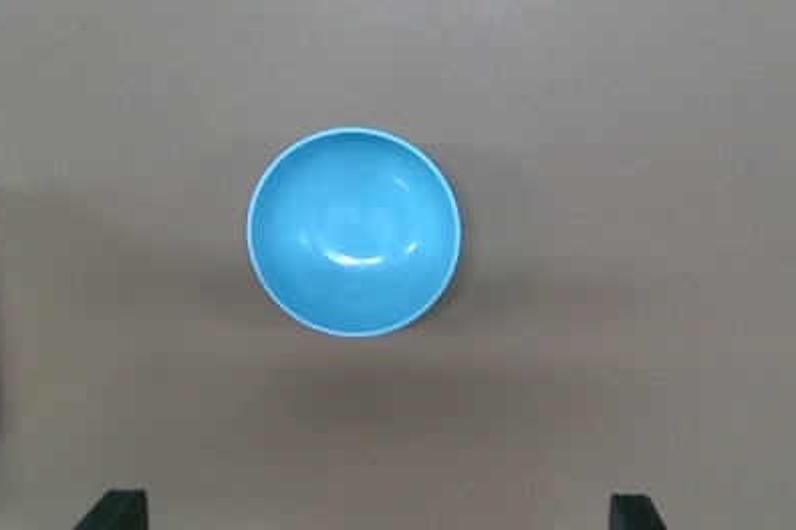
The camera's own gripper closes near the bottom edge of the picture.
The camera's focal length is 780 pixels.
<question>How far must you still advance to be level with the blue bowl at pixel [351, 218]?
(a) 37.5 centimetres
(b) 57.8 centimetres</question>
<answer>a</answer>
<question>need to line up on the blue bowl at pixel [351, 218], how much each way
(a) left: 4.5 centimetres; down: 2.8 centimetres
(b) left: 4.5 centimetres; up: 2.8 centimetres
(c) right: 4.5 centimetres; down: 2.8 centimetres
(d) right: 4.5 centimetres; up: 2.8 centimetres</question>
<answer>b</answer>
